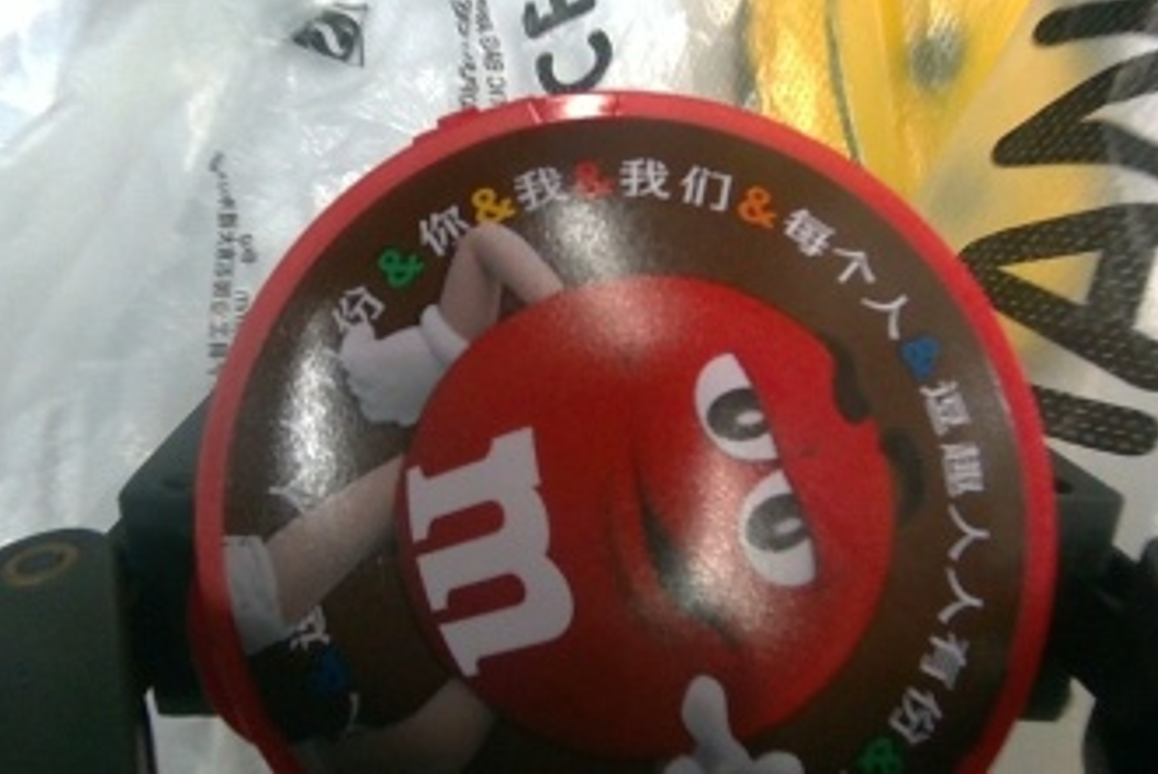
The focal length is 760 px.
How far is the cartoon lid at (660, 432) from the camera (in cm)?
5.4
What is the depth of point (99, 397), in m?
0.13
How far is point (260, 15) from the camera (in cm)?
14.2
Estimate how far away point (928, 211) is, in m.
0.11
